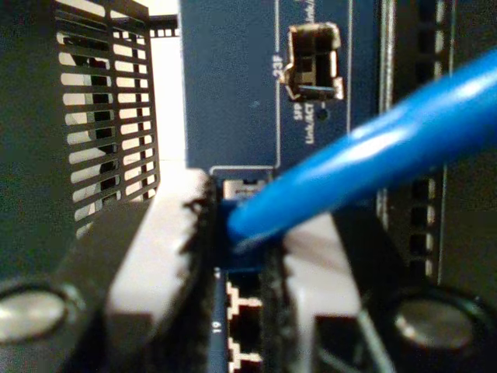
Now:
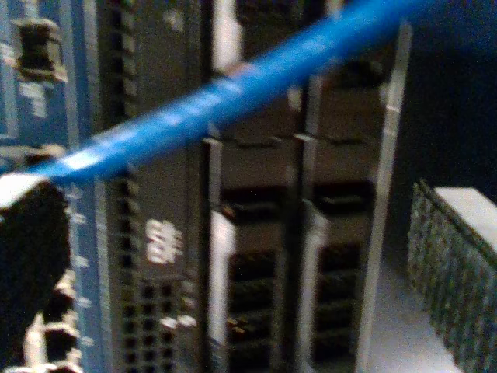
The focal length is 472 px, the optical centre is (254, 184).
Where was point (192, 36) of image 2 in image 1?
out of view
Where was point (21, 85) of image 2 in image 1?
[290, 104]
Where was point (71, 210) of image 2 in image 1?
hidden
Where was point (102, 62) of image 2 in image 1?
[399, 69]
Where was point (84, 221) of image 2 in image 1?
hidden
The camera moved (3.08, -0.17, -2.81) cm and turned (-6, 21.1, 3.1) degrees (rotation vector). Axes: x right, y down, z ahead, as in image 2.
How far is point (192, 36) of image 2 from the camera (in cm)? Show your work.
Match in image 1: out of view, so can't triangulate
Depth by eye: about 12.4 cm
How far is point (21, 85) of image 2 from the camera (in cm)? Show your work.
Match in image 1: (290, 104)
Lens distortion: small
Corrected for the turn = (290, 104) rotated by (6, -21.1, -3.1) degrees = (104, 50)
Shift in x = 104 - 21 = 83 px
Pixels from centre = 104 - 254 = -150 px
Depth = (focal length * move right - pixels from centre * move ahead) / shift = (472 * 3.08 - (-150) * (-2.81)) / 83 = (1453.76 - 421.5) / 83 = 1032.26 / 83 = 12.4 cm
